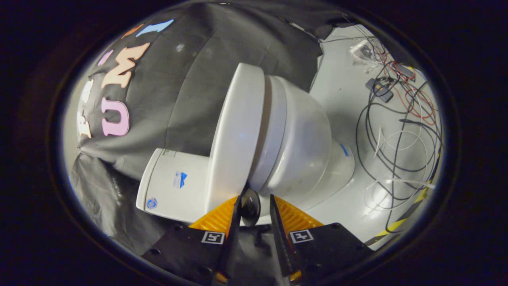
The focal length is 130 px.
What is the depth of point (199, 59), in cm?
46.7
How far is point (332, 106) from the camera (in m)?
0.49
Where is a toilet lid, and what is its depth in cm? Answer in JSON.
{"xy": [237, 131], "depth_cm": 12.4}
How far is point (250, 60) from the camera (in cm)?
53.0
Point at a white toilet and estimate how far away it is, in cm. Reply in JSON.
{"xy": [276, 151], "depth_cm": 14.6}
